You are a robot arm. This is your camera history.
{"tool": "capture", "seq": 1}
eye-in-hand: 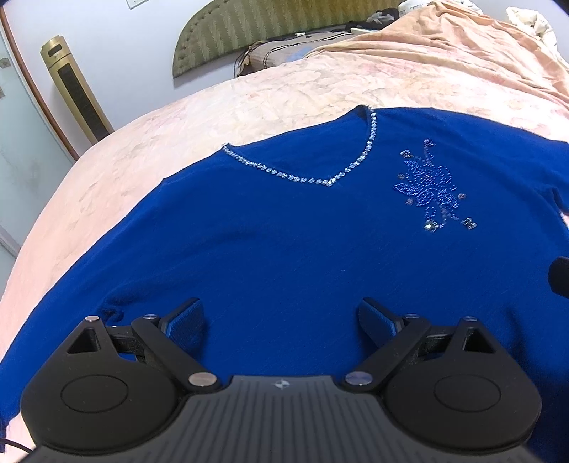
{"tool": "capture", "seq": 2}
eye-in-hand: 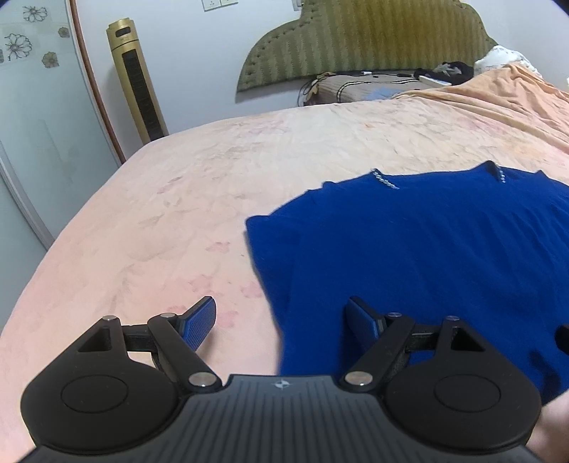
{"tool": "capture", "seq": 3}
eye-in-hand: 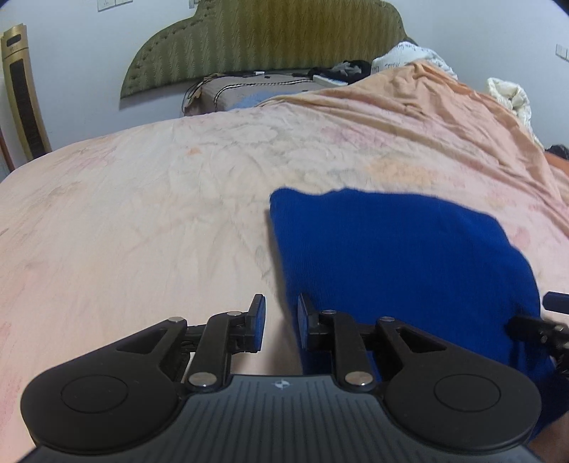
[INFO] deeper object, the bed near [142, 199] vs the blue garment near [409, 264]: The bed.
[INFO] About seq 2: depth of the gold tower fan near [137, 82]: 34.8 inches.
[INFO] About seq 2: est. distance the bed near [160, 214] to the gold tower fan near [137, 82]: 37.8 inches.
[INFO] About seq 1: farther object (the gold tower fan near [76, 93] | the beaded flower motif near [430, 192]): The gold tower fan.
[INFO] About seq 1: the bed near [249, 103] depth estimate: 15.8 inches.
